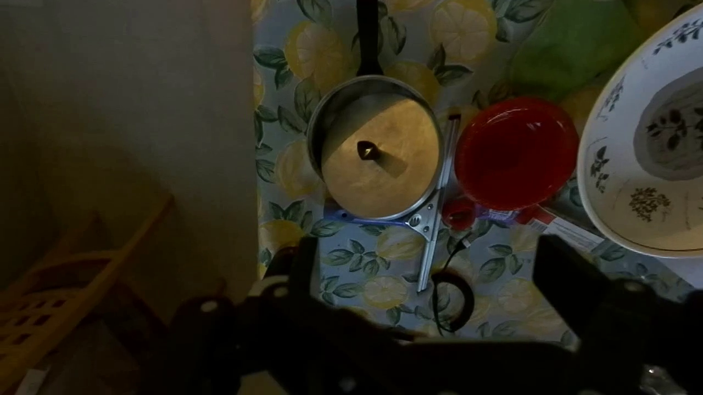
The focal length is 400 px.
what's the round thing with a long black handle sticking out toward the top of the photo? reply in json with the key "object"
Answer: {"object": "cooking pot"}
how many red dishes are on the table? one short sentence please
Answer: there is one red dish on the table.
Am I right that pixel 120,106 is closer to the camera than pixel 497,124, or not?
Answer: No
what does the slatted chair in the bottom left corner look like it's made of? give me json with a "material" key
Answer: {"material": "wood"}
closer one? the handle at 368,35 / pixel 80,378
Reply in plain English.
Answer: Looking at the handle at 368,35 and pixel 80,378, the camera sits closer to the handle at 368,35.
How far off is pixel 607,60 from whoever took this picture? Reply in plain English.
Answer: By my estimate, pixel 607,60 is 46.7 centimeters from the camera.
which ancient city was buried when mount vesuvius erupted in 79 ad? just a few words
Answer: pompeii, along with herculaneum
